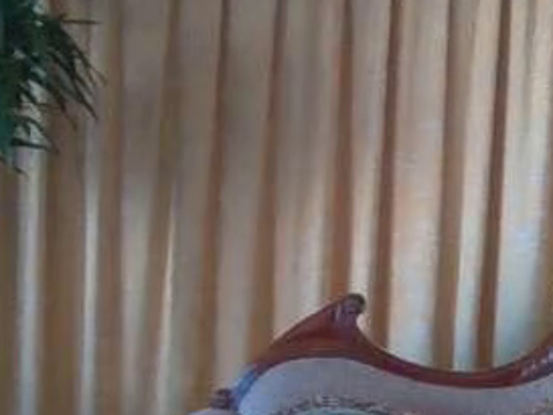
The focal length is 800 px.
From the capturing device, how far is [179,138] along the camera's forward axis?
262.0 cm

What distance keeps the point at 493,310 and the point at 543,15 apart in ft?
3.12

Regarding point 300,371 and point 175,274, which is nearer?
point 300,371

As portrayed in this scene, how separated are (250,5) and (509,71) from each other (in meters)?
0.85

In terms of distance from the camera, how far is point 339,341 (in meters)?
2.00

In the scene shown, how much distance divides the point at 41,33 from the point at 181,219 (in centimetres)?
80.3

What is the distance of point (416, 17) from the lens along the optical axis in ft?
8.34

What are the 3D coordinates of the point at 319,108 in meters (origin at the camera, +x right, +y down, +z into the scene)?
(0.140, -0.314, 2.574)

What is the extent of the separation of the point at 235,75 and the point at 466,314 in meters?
1.06

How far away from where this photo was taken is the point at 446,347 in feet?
8.27

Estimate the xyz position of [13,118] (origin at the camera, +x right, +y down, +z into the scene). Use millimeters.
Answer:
(-615, -207, 1968)

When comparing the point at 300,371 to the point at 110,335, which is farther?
the point at 110,335

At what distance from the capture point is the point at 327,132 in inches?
101.24

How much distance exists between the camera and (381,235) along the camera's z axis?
8.374ft

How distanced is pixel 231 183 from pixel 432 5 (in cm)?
85.2

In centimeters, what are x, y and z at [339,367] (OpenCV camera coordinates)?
(15.7, 39.8, 196.0)

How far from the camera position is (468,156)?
8.242 feet

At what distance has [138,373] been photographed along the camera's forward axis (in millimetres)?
2635

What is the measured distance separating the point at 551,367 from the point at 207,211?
1195 millimetres

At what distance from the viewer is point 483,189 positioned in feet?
8.21
